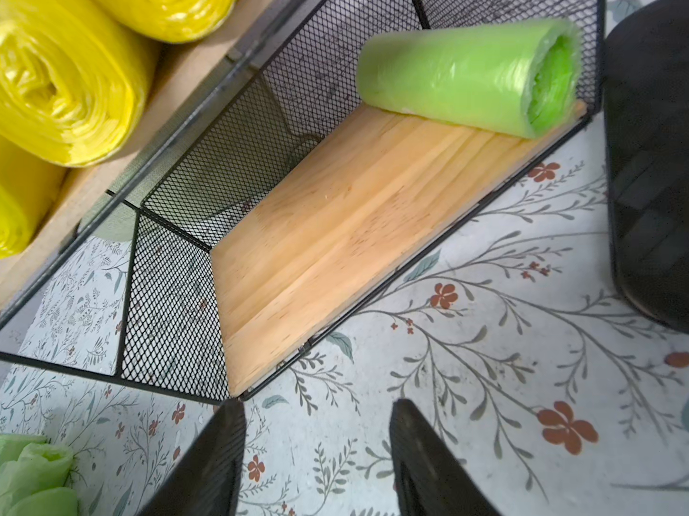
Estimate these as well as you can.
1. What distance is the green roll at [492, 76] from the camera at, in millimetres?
Depth: 166 mm.
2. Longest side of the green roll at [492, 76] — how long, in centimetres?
Approximately 14.0 cm.
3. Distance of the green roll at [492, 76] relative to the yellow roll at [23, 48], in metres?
About 0.190 m apart.
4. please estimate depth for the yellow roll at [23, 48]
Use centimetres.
Around 8.4 cm.
